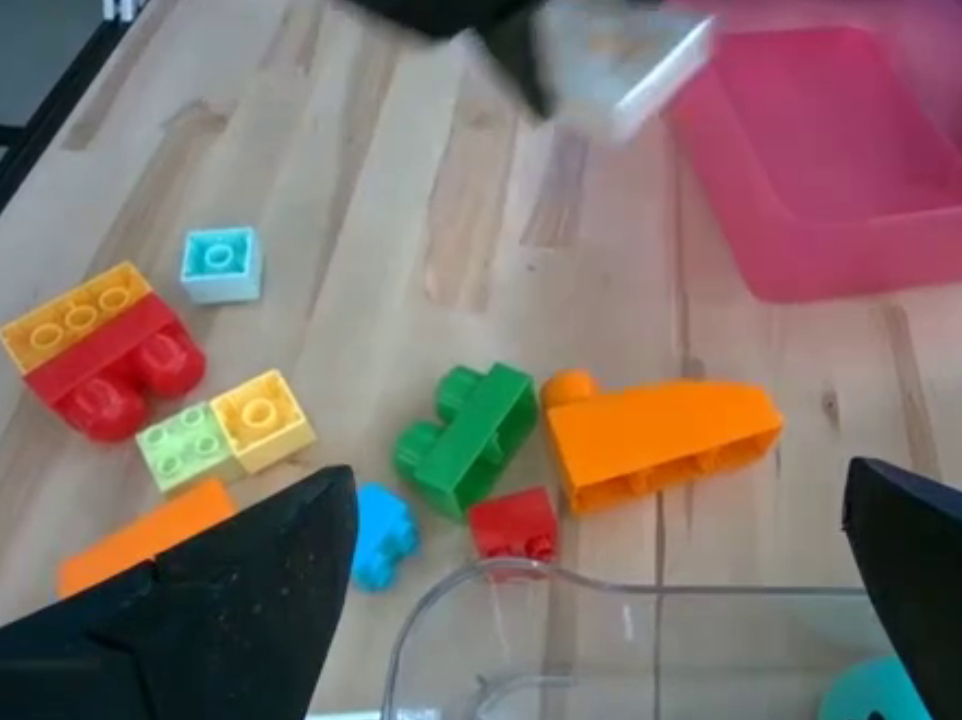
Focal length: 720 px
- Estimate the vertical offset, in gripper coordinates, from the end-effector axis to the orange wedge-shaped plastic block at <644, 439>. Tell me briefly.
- You'd move 70 mm down.
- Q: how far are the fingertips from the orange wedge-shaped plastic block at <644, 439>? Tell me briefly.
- About 188 mm.
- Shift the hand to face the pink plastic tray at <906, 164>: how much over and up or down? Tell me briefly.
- 207 mm right and 28 mm up should do it.
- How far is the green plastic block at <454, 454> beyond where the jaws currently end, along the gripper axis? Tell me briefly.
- About 164 mm along the axis.
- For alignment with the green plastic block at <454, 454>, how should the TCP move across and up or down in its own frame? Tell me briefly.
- Shift 50 mm left and 73 mm down.
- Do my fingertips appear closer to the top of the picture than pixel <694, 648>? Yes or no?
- Yes.
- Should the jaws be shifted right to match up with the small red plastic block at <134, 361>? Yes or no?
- no
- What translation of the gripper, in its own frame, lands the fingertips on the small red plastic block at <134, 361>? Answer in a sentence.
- Move the gripper 196 mm left, 46 mm down and 201 mm forward.
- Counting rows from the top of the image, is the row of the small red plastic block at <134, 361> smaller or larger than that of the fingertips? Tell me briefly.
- The row number is smaller for the small red plastic block at <134, 361>.
